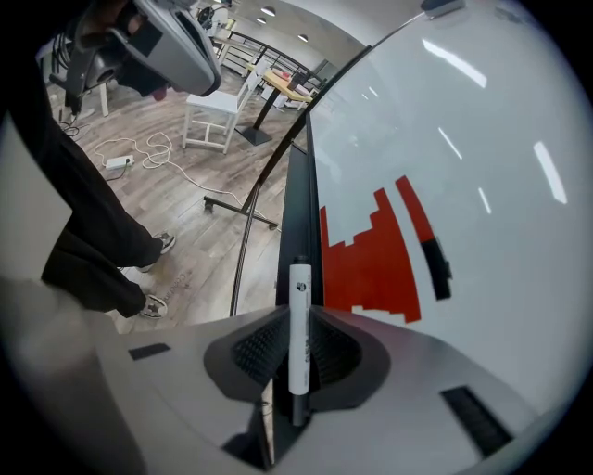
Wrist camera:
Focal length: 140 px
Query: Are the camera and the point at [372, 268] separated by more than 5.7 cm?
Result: Yes.
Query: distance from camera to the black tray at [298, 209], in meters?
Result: 0.168 m.
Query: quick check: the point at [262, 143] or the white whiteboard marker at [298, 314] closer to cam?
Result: The white whiteboard marker at [298, 314].
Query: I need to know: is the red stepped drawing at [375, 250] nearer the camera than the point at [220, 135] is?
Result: Yes.
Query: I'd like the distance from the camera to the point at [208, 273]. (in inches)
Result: 29.4 in.
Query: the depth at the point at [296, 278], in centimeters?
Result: 11.3 cm.
